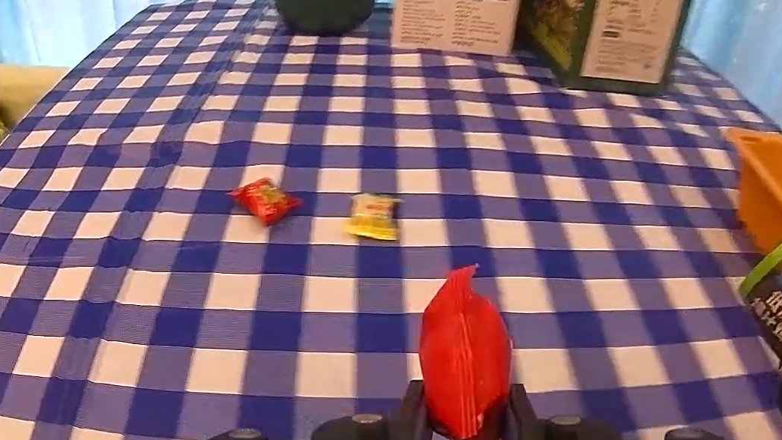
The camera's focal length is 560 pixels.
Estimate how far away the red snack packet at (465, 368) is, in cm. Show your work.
Physical size ≈ 2.2 cm
Opposite edges: (420, 368), (512, 368)
Apparent size = 512 − 420 = 92 px
Distance = focal length × physical size ÷ apparent size = 560 × 2.2 ÷ 92 = 13.4 cm
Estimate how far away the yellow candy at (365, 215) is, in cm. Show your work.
Physical size ≈ 2.9 cm
Opposite edges: (349, 214), (395, 219)
Apparent size = √((395 − 349)² + (219 − 214)²) = 46 px
Distance = focal length × physical size ÷ apparent size = 560 × 2.9 ÷ 46 = 35.3 cm
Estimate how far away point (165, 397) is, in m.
0.240
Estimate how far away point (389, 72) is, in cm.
52.9
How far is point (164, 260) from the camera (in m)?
0.305
